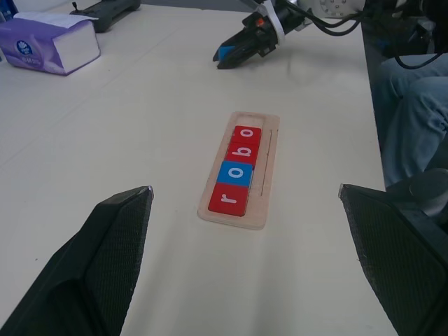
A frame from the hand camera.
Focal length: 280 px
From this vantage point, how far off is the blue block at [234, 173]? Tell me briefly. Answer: Approximately 23.7 centimetres.
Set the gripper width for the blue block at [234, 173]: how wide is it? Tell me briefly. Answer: Just about 2.8 centimetres.
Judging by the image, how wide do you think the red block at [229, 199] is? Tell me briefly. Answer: 2.8 centimetres wide.
